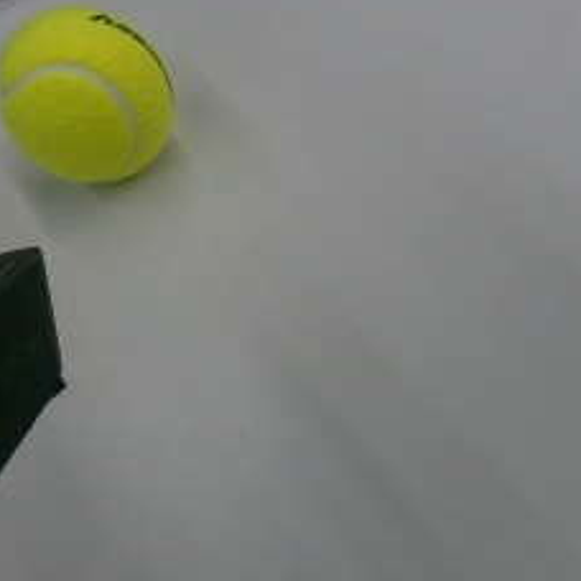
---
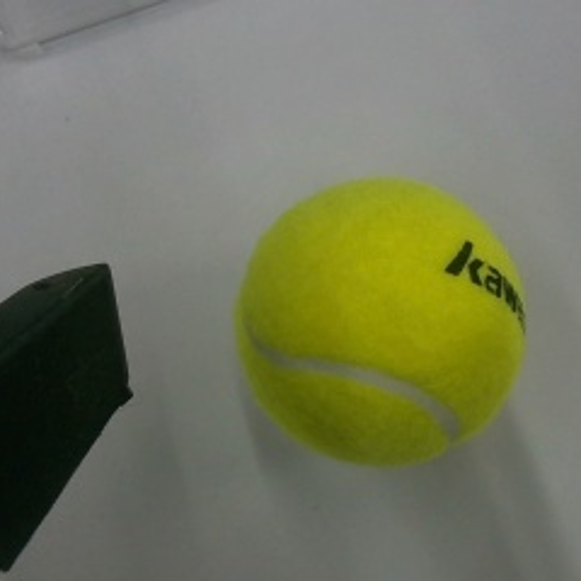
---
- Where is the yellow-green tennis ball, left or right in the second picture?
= right
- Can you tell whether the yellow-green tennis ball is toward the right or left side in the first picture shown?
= left
